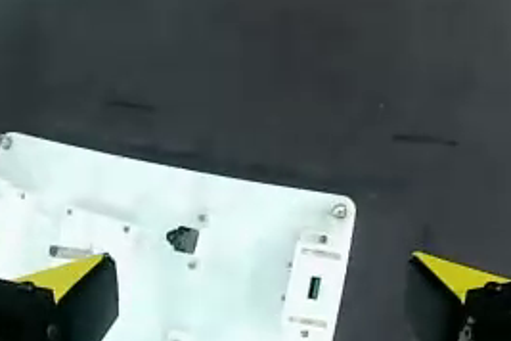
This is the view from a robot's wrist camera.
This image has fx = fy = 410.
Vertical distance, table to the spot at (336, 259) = 2.9 cm
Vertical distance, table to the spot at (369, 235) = 0.0 cm
